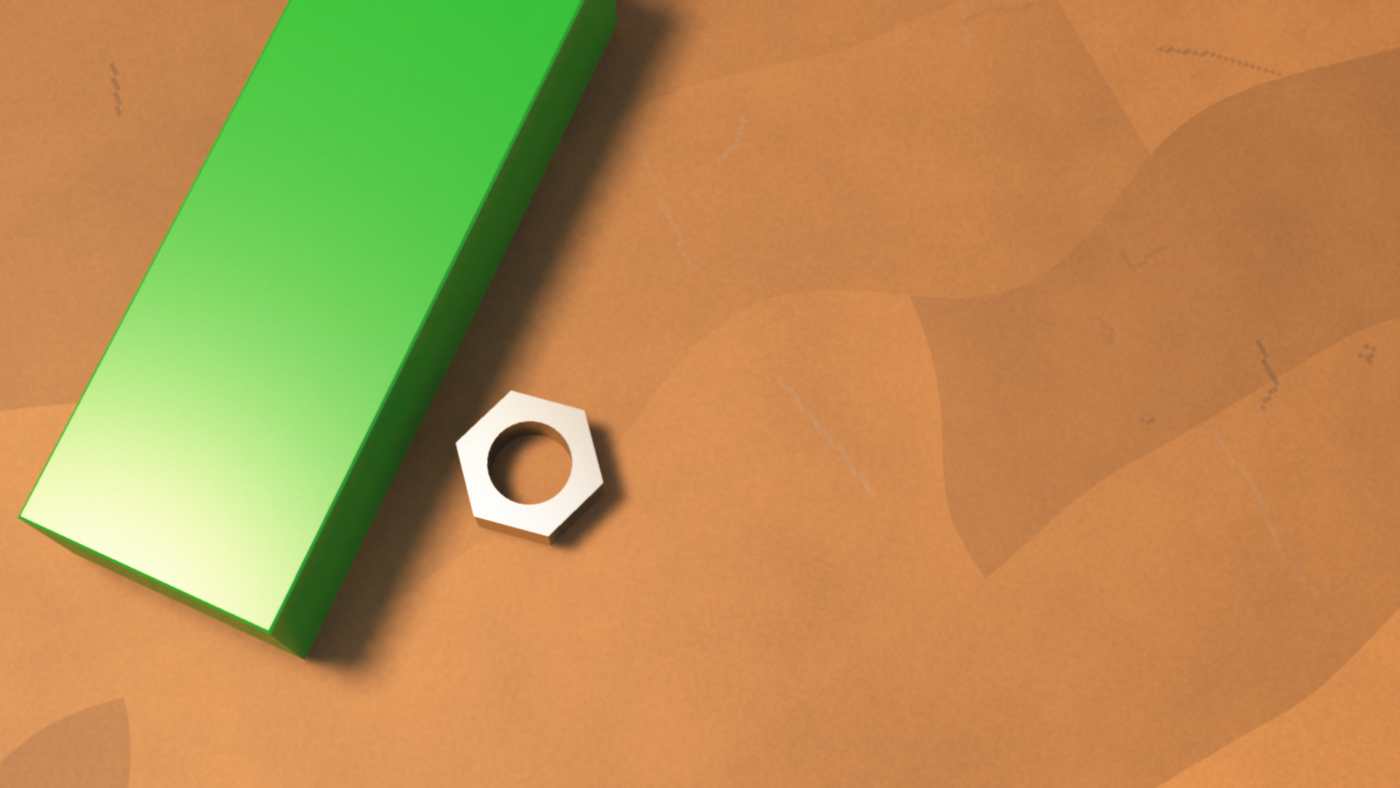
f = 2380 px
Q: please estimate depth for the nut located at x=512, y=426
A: I'd estimate 34.8 cm.
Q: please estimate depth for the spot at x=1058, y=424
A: I'd estimate 35.9 cm.
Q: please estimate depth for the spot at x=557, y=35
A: I'd estimate 33.5 cm.
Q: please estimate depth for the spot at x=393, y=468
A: I'd estimate 35.0 cm.
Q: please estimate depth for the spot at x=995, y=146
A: I'd estimate 36.8 cm.
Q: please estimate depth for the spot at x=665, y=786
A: I'd estimate 34.6 cm.
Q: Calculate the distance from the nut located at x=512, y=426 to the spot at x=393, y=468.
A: roughly 1.9 cm
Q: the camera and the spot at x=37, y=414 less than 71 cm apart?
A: yes
